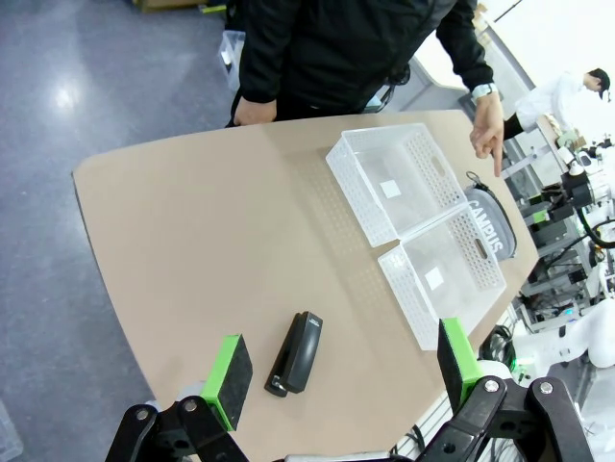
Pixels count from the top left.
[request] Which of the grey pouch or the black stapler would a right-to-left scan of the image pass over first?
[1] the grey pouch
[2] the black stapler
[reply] 1
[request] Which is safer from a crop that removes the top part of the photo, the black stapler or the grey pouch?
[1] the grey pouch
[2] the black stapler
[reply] 2
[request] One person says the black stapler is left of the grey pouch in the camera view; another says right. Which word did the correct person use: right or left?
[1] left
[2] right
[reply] 1
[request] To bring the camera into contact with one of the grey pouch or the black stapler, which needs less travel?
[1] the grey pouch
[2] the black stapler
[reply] 2
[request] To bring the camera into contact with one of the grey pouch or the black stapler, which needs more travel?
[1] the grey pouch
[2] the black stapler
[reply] 1
